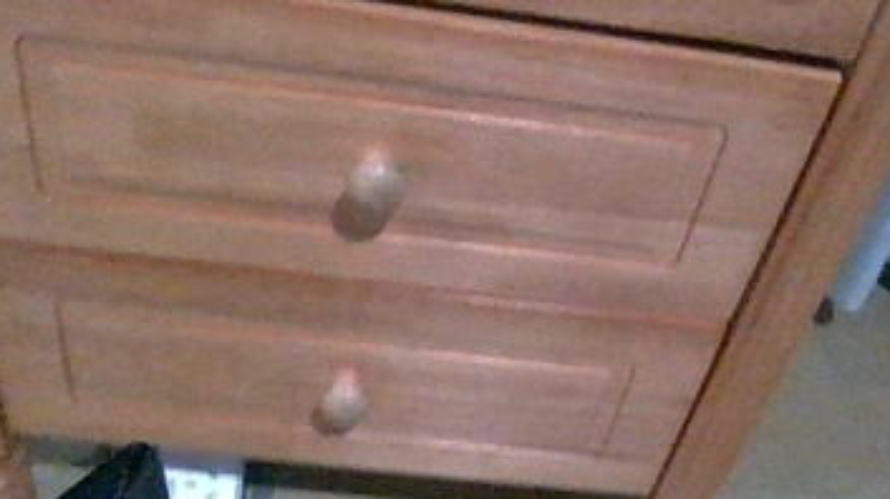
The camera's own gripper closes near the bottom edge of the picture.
### In which direction and by how much should the end effector translate sideways to align with the drawer at 349,137?
Left 5.9 centimeters

### By how much should the gripper move forward to bring its tips level with the drawer at 349,137?
31.1 centimeters

